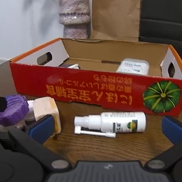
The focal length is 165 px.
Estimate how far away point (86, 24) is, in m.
0.69
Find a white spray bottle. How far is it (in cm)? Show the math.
Position in the image: (110, 123)
Endpoints: (74, 125), (146, 124)
Size in pixels = sqrt((146 - 74)**2 + (125 - 124)**2) = 72 px
True size ~ 10.1 cm
Distance from the camera = focal length * true size / size in pixels = 165 * 10.1 / 72 = 23.1 cm
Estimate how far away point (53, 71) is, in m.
0.27
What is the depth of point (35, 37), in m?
0.87
